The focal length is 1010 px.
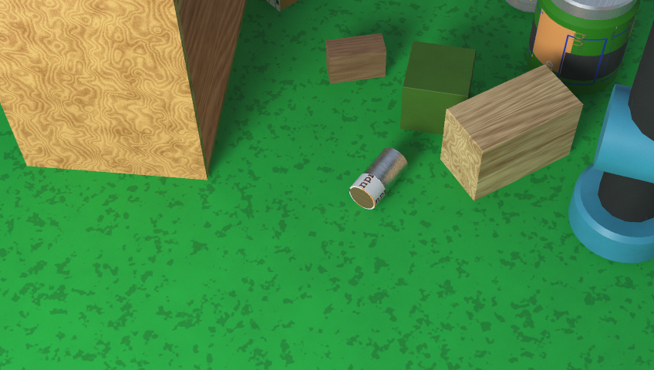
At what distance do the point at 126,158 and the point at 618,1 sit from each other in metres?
0.43

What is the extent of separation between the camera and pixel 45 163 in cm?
86.8

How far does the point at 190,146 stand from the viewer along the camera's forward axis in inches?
32.49

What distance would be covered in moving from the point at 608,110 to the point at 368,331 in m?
0.24

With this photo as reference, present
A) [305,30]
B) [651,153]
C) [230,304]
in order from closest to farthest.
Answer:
[651,153]
[230,304]
[305,30]

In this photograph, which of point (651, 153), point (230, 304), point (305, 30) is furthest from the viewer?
point (305, 30)

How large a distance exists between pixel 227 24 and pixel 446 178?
26.7cm

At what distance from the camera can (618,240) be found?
780 mm

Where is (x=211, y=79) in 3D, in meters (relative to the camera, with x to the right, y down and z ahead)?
(-0.105, -0.096, 0.919)

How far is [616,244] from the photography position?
30.85 inches

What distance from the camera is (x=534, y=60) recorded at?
0.91 meters

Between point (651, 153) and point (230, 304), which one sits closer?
point (651, 153)

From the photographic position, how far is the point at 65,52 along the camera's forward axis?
0.75 meters

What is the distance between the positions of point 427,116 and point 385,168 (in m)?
0.07

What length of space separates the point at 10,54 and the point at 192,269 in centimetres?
21.7

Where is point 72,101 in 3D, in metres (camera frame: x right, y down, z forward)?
(-0.201, -0.066, 0.795)

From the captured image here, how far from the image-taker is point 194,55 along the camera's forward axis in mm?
938

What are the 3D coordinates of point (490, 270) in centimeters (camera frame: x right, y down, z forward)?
(13.1, 6.8, 80.3)

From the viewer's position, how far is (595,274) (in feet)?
2.62

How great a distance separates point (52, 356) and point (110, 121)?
190mm

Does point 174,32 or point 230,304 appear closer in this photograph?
point 174,32

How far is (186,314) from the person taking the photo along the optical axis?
784 mm

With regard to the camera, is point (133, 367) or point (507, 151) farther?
point (507, 151)
